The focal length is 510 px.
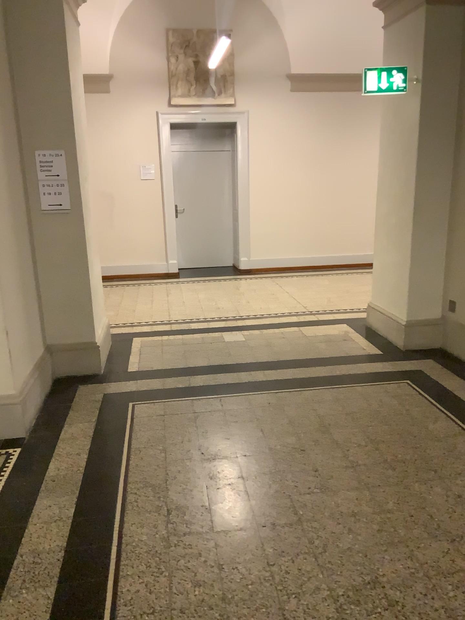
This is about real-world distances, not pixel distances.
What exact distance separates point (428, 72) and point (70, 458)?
3.89 metres

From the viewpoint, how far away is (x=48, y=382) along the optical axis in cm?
386

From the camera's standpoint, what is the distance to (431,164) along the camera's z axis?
4.25 m

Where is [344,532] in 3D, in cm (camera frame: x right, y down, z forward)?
(50, 101, 226)

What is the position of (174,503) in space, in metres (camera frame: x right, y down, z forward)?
(-0.28, 0.97, 2.49)

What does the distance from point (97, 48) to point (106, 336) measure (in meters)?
2.61

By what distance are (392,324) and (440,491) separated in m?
2.41

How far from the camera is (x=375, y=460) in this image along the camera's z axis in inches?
111

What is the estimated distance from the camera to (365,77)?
4254 mm

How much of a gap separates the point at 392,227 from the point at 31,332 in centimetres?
324

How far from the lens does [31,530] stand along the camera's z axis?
232 centimetres

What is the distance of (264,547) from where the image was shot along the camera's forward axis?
2.20 metres

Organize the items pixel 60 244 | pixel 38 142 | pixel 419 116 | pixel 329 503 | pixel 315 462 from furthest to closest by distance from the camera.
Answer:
1. pixel 419 116
2. pixel 60 244
3. pixel 38 142
4. pixel 315 462
5. pixel 329 503

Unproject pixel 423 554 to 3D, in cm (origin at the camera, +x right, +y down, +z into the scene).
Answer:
(79, 104, 212)

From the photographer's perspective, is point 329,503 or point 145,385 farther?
point 145,385

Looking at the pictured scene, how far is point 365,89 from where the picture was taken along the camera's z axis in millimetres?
4270

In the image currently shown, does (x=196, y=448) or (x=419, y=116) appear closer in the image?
(x=196, y=448)

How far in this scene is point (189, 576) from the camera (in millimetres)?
2049

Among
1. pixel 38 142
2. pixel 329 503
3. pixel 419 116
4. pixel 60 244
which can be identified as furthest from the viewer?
pixel 419 116

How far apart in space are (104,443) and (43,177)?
77.2 inches

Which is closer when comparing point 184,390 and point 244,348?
point 184,390

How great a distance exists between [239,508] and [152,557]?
19.1 inches

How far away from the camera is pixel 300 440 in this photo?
306cm
